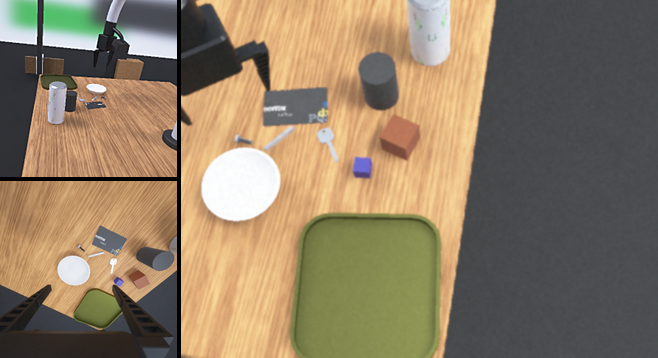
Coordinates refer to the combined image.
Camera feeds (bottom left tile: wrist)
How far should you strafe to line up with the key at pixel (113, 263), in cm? Looks like 8.6 cm to the right.
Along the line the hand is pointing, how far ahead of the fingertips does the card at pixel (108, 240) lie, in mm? 144 mm or so.
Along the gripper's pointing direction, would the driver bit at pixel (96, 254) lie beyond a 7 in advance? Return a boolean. False
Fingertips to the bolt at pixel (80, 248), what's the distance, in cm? Distance is 14.4 cm.
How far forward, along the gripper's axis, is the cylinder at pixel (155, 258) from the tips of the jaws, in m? 0.078 m in the pointing direction.
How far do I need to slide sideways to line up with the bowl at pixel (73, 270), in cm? About 3.9 cm to the left.
